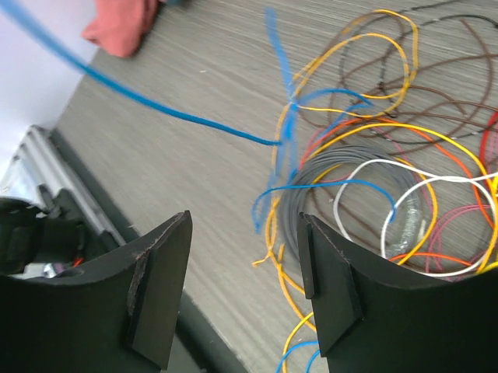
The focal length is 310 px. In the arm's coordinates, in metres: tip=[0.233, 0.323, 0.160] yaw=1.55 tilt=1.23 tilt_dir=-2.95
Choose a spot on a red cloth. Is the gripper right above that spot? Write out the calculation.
Red cloth: pixel (120, 25)
Going straight down, the gripper lands at: (328, 247)
Gap right in the picture ≈ -0.269 m
Gap up in the picture ≈ 0.324 m
Picture right, in the arm's axes = (cos(yaw), sin(yaw)) = (cos(1.55), sin(1.55)) = (0.021, 1.000)
Picture up, in the arm's axes = (-sin(yaw), cos(yaw)) = (-1.000, 0.021)
Move = gap right * picture right + gap up * picture up = -0.269 * (0.021, 1.000) + 0.324 * (-1.000, 0.021) = (-0.330, -0.262) m
New position = tip + move = (0.233, 0.323) + (-0.330, -0.262) = (-0.097, 0.061) m
Length of the move = sqrt((-0.330)^2 + (-0.262)^2) = 0.421 m
Lined up (within 0.02 m)? 0.421 >= 0.02, so no
